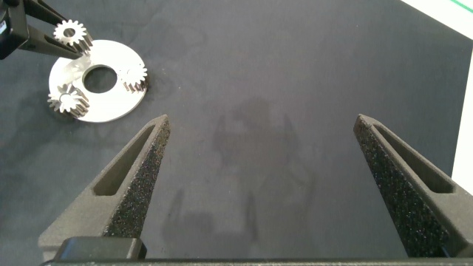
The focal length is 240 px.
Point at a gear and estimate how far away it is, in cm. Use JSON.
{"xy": [71, 34], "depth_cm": 32.4}
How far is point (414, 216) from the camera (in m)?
0.080
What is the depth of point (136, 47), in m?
0.399
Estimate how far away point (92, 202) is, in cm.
7.3
